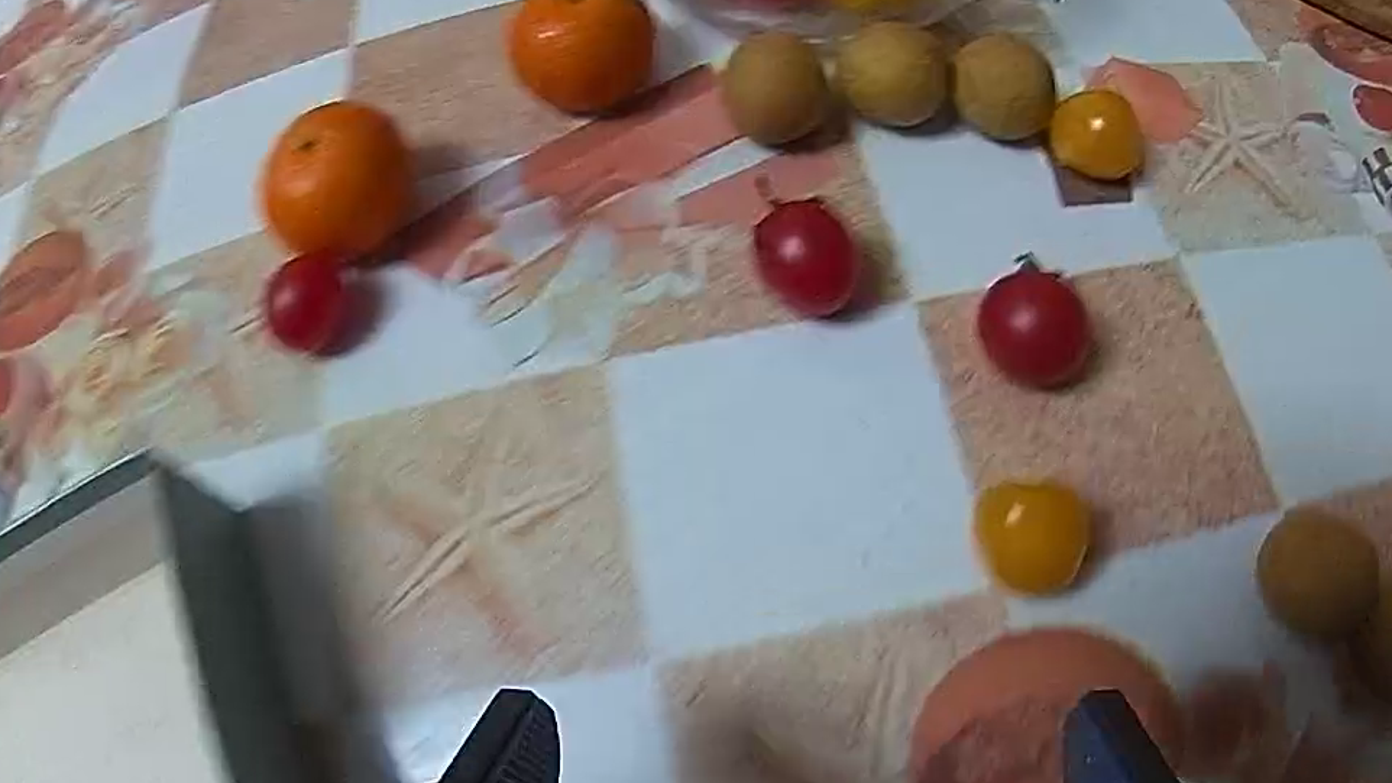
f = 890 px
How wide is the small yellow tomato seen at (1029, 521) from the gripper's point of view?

Best guess: 21 mm.

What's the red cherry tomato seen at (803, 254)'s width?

24 mm or so.

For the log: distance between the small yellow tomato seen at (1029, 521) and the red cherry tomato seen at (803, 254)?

The distance is about 67 mm.

